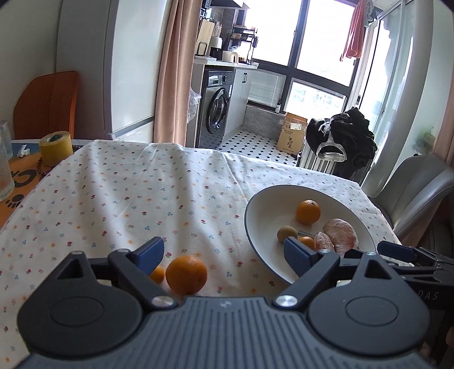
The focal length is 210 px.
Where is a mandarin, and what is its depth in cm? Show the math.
Location: (308, 211)
Opposite edges: (308, 199), (308, 225)
Size in pixels = 225 - 199 = 26 px
Physical size ≈ 4.0 cm
Distance from the camera = focal length · physical size / size in pixels = 210 · 4.0 / 26 = 32.3 cm
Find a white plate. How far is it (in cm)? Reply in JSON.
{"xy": [264, 204], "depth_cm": 30.4}
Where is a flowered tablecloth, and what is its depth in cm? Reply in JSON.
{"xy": [119, 199], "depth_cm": 29.7}
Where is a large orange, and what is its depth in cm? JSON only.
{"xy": [186, 274], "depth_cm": 18.7}
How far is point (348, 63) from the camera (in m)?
1.872
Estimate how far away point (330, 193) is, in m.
0.421
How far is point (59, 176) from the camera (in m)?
0.295
